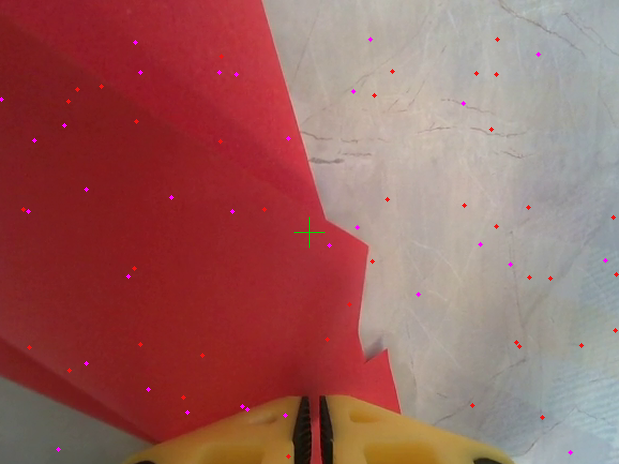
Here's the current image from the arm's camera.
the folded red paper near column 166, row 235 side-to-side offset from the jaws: left 23 mm
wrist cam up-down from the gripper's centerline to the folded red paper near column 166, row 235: up 46 mm
